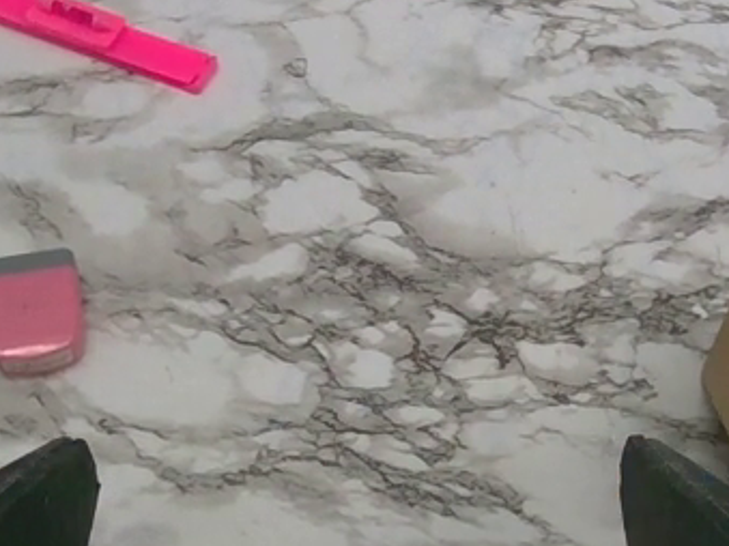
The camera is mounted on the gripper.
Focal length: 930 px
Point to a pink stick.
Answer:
(76, 20)
